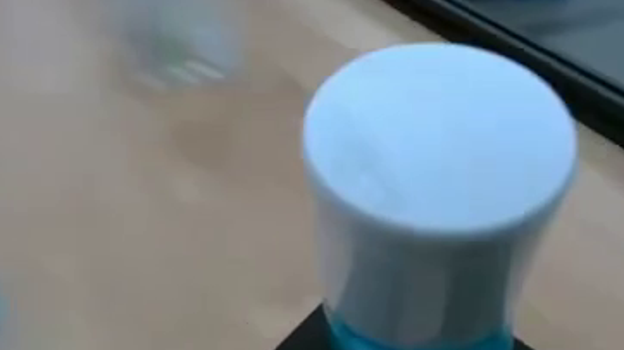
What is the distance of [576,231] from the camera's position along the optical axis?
0.229m

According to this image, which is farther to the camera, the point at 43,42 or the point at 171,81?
the point at 43,42

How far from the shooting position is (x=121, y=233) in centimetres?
22.6

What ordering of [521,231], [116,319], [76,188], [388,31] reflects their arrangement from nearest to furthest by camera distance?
[521,231]
[116,319]
[76,188]
[388,31]

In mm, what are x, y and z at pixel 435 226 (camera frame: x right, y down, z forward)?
(10, 4, 44)

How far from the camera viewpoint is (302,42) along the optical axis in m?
0.377

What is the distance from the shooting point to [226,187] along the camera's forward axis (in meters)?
0.252

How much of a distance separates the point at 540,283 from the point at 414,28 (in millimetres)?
240

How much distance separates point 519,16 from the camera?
2.722 metres

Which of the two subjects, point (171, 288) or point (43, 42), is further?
point (43, 42)

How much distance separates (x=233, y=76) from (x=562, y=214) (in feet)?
0.651

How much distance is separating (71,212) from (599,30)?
9.450ft

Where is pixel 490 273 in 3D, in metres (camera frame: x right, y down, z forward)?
(0.016, 0.009, 0.048)

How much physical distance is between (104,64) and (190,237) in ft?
0.550

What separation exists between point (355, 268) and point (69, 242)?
0.199 meters

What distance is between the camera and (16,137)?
28.1 cm

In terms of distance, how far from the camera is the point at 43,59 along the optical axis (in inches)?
13.75

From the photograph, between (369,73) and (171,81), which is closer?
(369,73)

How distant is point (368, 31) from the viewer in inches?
15.41

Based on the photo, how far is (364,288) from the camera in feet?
0.170

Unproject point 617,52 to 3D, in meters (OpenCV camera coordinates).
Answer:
(1.338, -0.533, 2.421)

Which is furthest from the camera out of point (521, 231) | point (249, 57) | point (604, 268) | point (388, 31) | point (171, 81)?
point (388, 31)

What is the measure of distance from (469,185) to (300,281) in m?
0.166
